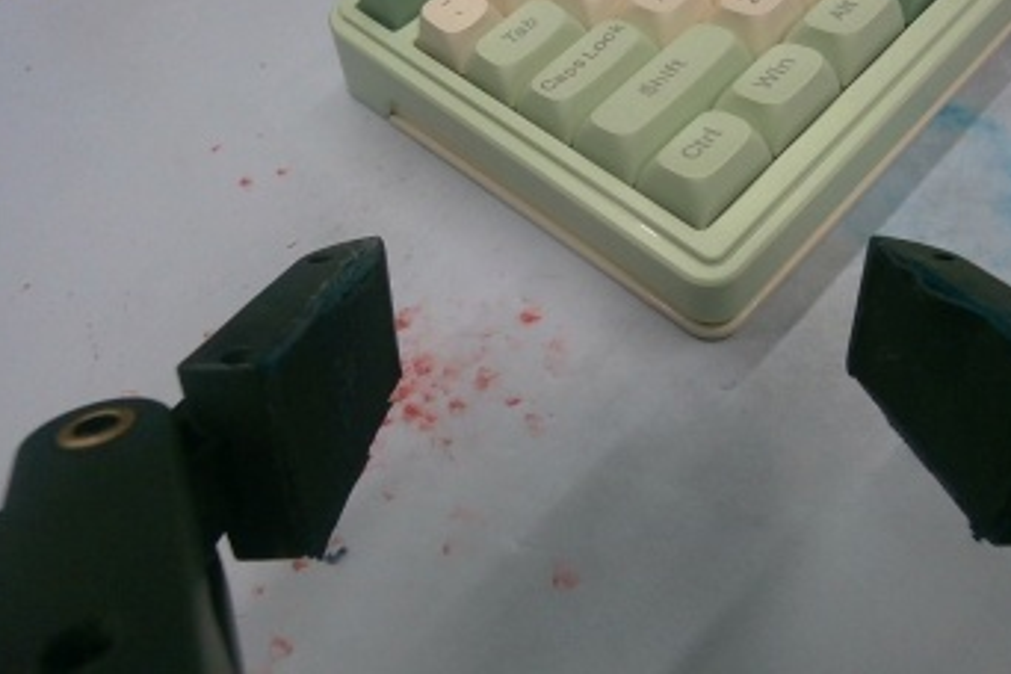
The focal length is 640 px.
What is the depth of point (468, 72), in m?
0.154
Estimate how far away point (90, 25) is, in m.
0.265
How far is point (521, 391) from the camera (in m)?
0.140
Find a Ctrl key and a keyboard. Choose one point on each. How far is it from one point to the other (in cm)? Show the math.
Ctrl key: at (702, 169), depth ≈ 12.2 cm
Keyboard: at (681, 104), depth ≈ 13.3 cm
Difference across the image ≈ 1.6 cm
Depth difference = 13.3 − 12.2 = 1.1 cm
Straight-line distance = √(difference across the image² + depth difference²) = √(1.6² + 1.1²) = 1.9 cm
